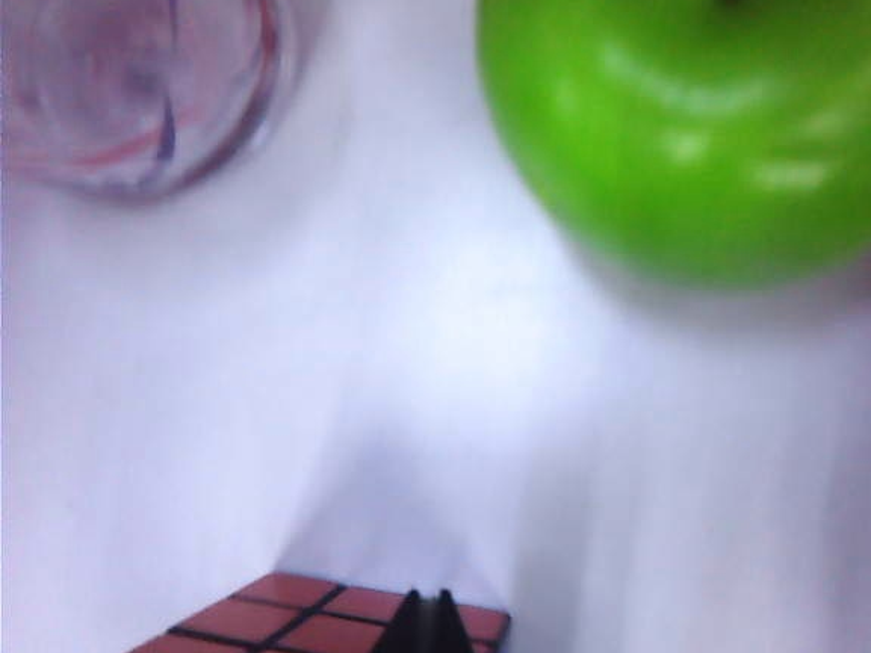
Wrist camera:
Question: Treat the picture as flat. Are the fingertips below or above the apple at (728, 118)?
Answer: below

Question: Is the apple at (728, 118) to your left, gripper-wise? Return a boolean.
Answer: false

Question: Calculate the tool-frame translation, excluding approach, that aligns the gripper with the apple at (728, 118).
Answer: 0.038 meters to the right, 0.060 meters up

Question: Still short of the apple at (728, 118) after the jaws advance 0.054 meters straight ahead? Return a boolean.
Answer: false

